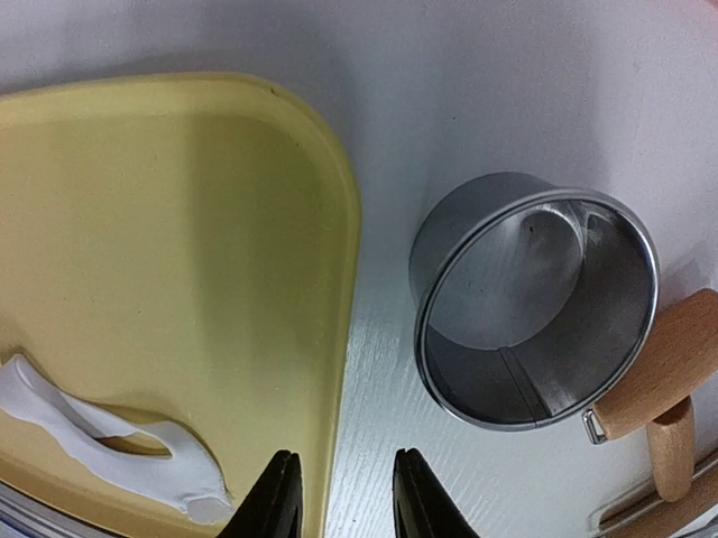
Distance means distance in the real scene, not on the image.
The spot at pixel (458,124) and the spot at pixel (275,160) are 5.3 centimetres apart.
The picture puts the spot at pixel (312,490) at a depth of 14.0 centimetres.
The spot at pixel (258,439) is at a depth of 13.1 centimetres.
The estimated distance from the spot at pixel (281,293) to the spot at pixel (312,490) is 8.7 centimetres.
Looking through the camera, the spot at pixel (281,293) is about 11.3 centimetres away.
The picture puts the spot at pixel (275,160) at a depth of 10.1 centimetres.
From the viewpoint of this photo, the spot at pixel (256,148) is 9.9 centimetres away.
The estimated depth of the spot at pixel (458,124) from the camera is 10.3 centimetres.
